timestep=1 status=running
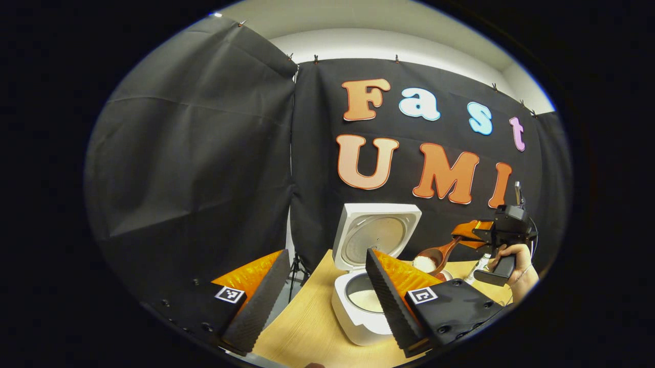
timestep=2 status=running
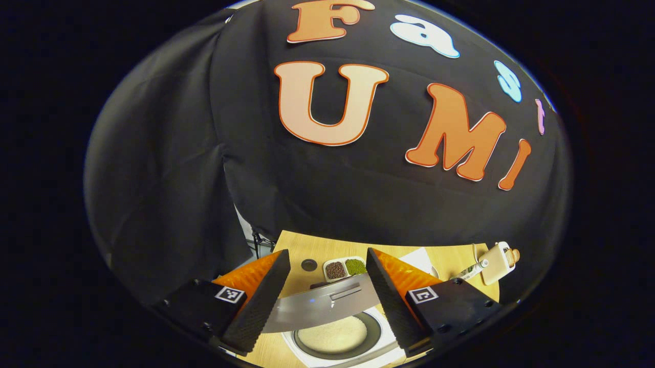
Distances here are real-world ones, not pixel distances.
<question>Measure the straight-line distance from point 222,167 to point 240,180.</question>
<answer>around 0.112 m</answer>
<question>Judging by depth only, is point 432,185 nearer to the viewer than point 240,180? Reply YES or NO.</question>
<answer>YES</answer>
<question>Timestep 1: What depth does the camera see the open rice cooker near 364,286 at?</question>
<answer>around 0.449 m</answer>
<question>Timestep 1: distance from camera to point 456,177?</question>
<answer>around 0.641 m</answer>
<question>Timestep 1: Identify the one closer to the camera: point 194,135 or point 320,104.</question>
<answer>point 194,135</answer>
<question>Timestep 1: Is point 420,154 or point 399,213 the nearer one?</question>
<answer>point 399,213</answer>
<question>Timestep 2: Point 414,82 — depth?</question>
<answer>around 0.295 m</answer>
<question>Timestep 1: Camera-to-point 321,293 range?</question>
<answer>around 0.476 m</answer>
